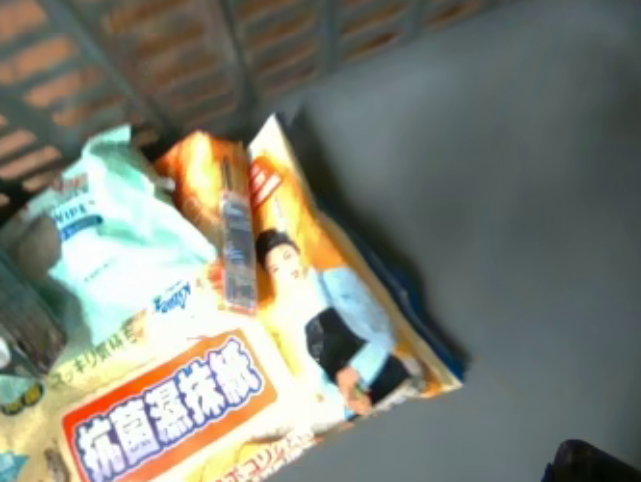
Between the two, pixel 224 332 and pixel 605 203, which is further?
pixel 605 203

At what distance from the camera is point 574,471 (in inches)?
3.46

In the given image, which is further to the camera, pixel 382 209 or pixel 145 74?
pixel 382 209

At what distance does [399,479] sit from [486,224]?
120mm

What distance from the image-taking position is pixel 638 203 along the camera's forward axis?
11.49 inches

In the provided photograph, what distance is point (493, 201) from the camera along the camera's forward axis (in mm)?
290

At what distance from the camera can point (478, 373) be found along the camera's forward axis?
287mm

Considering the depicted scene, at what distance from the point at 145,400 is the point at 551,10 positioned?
0.787ft

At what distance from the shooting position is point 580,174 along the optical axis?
0.291m

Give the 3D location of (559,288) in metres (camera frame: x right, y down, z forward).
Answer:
(0.103, 0.021, 0.290)

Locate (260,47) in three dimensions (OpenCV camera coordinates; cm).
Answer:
(-2.2, -6.9, 22.3)

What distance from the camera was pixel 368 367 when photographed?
0.797 ft

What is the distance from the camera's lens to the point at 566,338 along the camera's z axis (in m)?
0.289

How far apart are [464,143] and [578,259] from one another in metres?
0.071

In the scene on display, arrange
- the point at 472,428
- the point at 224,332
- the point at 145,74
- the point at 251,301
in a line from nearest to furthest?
the point at 145,74, the point at 251,301, the point at 224,332, the point at 472,428

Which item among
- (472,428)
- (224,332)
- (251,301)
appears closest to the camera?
(251,301)

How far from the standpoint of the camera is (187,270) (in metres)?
0.225

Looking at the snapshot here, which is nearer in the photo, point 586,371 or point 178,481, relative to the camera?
point 178,481

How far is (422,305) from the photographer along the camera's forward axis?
0.288 metres

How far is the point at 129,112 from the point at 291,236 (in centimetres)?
7.8

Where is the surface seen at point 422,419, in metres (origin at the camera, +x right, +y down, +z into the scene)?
(0.045, 0.080, 0.286)

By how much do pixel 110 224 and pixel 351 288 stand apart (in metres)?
0.096
